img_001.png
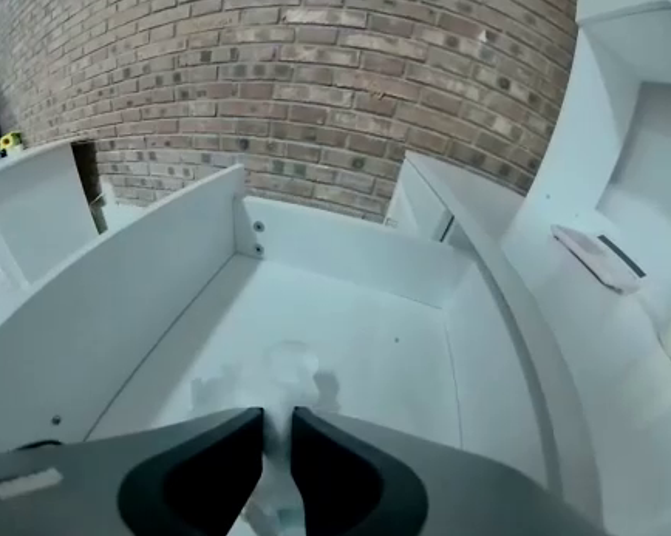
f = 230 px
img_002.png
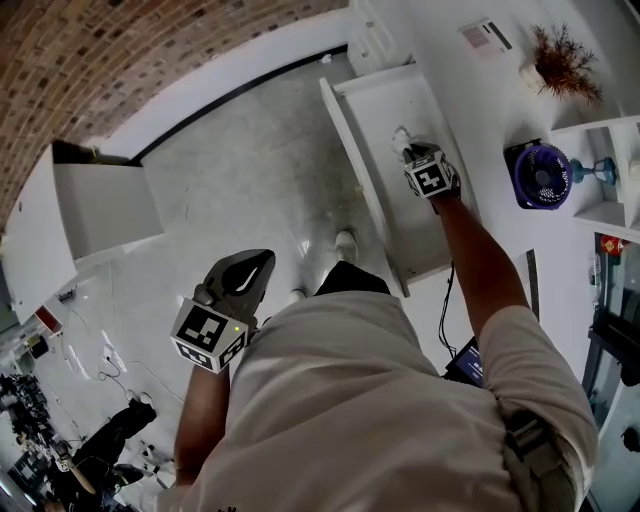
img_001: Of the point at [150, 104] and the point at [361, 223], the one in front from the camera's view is the point at [361, 223].
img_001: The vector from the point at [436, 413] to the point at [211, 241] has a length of 28.5 centimetres.
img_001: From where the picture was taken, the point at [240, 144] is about 72.8 centimetres away.
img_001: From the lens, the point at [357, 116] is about 65.9 centimetres away.
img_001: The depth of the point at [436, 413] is 18.3 centimetres.
